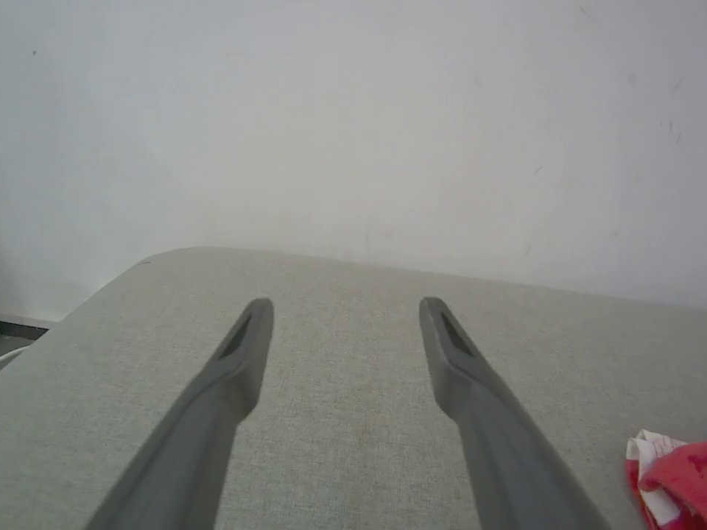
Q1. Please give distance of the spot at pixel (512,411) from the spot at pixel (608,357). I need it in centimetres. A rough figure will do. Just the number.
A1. 32

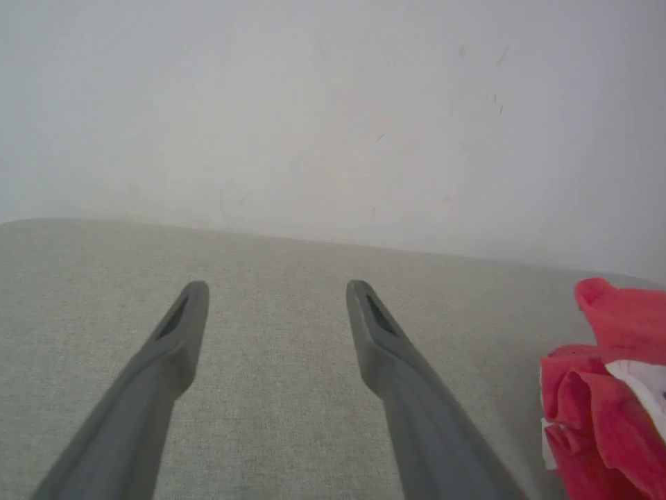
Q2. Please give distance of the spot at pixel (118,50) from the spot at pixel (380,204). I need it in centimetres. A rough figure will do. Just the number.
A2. 46

